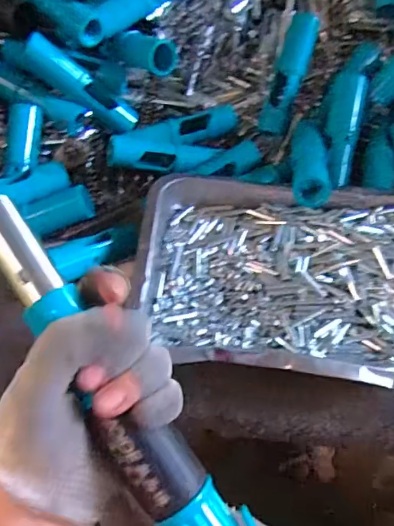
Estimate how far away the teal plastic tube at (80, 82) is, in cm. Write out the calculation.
Endpoints: (25, 42), (133, 128)
True size ≈ 13.1 cm
Size in the image = √((133 − 25)² + (128 − 42)²) = 138 px
Focal length ≈ 470 px
Distance = focal length × true size / size in the image = 470 × 13.1 / 138 = 44.6 cm
